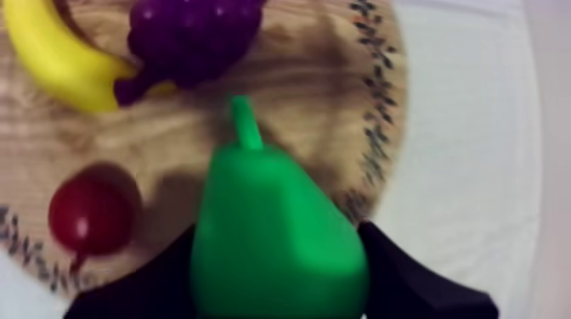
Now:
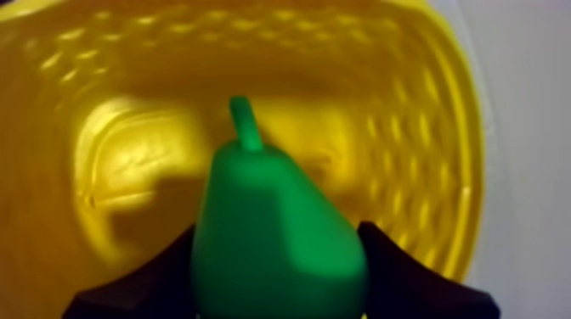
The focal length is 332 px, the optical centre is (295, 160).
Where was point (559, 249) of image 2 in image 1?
out of view
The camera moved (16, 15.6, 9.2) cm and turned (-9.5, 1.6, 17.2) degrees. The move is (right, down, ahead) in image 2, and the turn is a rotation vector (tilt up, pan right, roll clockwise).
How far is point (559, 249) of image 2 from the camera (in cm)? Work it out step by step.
Same point in image 1: out of view, so can't triangulate
Depth by eye ≈ 27.3 cm
